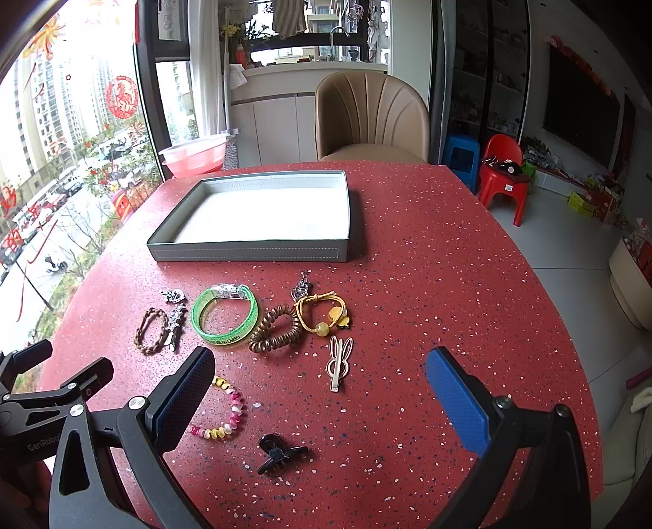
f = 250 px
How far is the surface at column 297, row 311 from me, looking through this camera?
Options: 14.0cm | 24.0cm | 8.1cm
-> 24.0cm
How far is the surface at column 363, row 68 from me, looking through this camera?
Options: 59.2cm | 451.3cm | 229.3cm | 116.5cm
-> 116.5cm
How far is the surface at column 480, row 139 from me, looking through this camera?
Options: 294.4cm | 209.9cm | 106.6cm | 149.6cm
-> 149.6cm
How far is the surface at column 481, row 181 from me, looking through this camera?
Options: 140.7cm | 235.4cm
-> 140.7cm
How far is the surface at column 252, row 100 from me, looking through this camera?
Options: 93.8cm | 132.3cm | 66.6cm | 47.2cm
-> 132.3cm
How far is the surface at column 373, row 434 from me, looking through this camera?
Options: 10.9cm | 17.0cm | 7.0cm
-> 17.0cm
